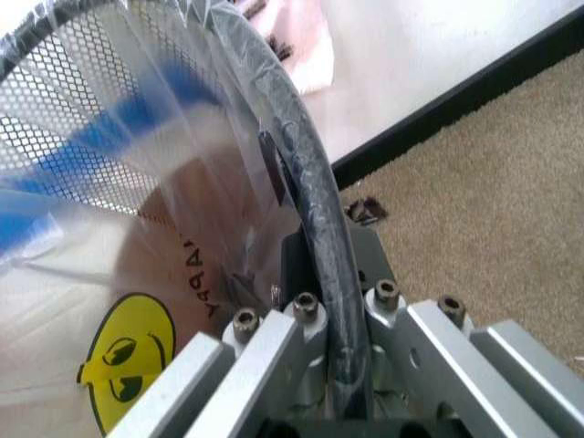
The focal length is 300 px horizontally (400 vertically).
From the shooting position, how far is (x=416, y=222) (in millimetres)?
451

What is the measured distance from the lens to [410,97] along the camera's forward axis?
0.455m

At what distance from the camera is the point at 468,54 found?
1.396 feet

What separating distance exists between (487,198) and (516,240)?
0.193ft

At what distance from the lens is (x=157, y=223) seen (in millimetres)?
201

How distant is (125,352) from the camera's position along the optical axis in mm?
188

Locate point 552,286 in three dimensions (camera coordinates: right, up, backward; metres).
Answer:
(0.301, -0.054, -0.334)

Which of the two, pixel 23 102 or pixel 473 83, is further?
pixel 473 83

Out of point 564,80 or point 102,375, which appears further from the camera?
point 564,80

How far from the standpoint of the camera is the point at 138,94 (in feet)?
0.535

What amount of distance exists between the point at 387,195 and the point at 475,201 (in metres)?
0.127

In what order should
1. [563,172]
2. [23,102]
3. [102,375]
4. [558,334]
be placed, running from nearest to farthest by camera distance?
[23,102]
[102,375]
[558,334]
[563,172]

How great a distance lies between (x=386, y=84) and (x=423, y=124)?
0.092 metres

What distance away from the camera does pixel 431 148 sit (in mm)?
487

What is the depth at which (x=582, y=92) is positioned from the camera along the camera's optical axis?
40.6 centimetres

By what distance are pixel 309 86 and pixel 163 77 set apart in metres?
0.242

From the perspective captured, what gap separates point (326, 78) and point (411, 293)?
0.806 ft

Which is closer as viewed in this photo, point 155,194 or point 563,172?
point 155,194

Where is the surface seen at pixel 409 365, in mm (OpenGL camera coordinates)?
(33, -29, -80)

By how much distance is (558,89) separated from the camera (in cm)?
42.2

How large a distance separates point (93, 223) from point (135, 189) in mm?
29

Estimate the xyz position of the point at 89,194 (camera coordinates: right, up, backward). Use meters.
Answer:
(-0.123, 0.013, -0.183)

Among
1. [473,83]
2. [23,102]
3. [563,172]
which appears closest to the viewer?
[23,102]
